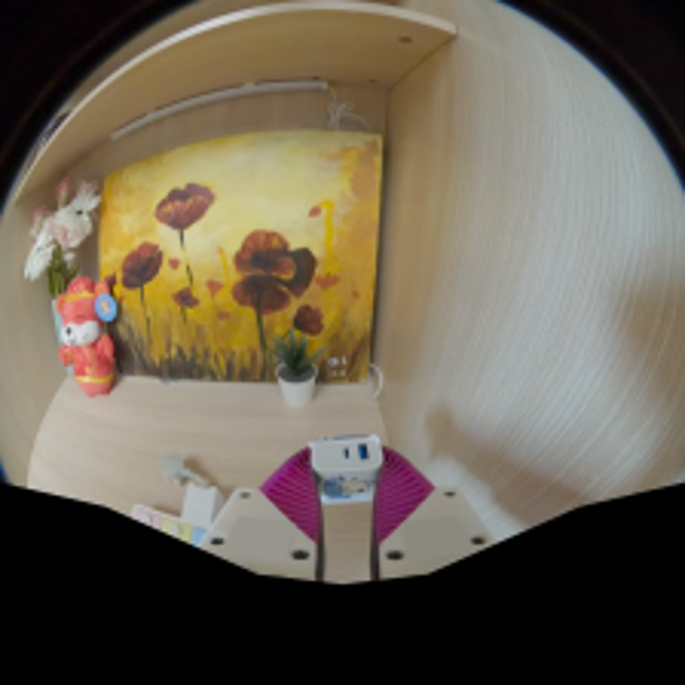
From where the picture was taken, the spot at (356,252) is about 0.36 metres away.
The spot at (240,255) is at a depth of 0.34 metres.
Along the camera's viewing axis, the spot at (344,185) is 0.32 metres out.
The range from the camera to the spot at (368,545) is 0.23 metres.
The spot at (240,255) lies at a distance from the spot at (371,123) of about 0.28 metres.
